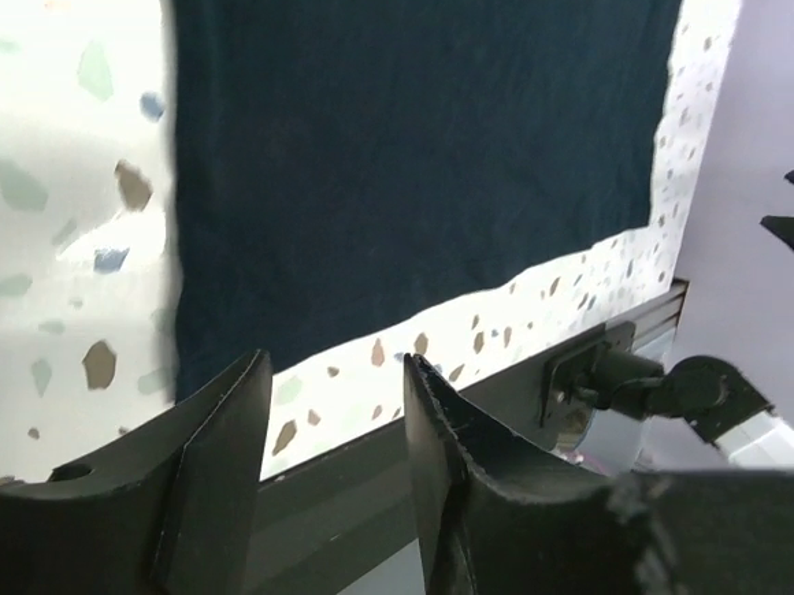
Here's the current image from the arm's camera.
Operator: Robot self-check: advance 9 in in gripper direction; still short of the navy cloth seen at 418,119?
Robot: nope
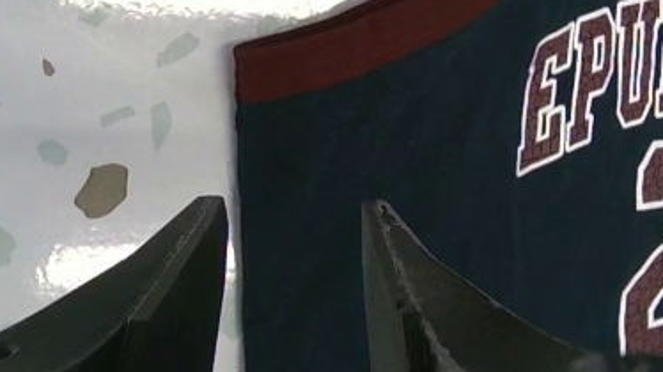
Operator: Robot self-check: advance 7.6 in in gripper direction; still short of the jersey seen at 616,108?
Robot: nope
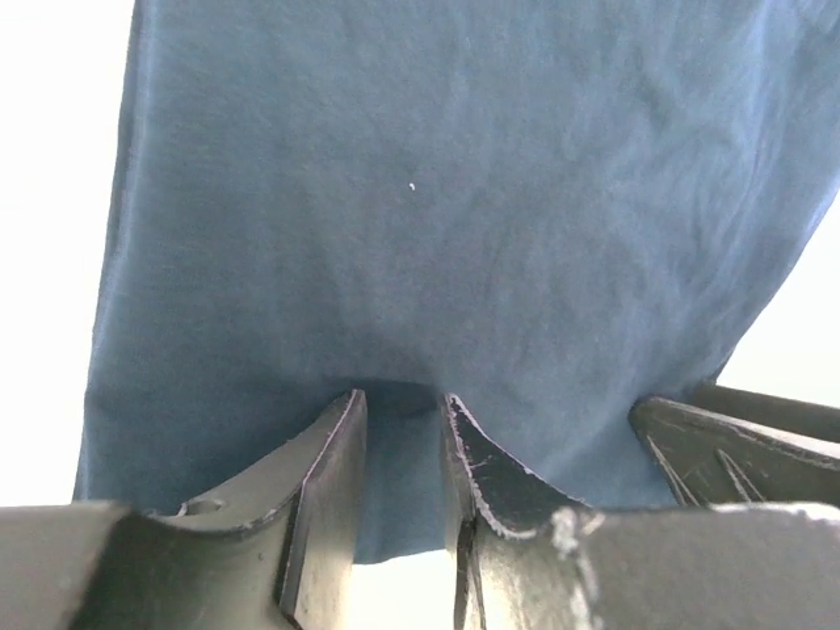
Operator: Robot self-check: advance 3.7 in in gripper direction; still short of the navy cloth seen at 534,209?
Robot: nope
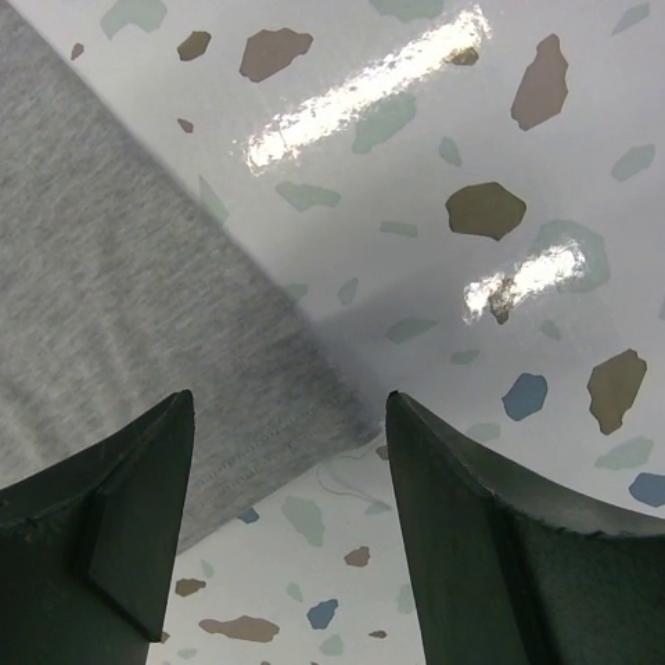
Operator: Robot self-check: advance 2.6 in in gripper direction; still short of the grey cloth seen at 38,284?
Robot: nope
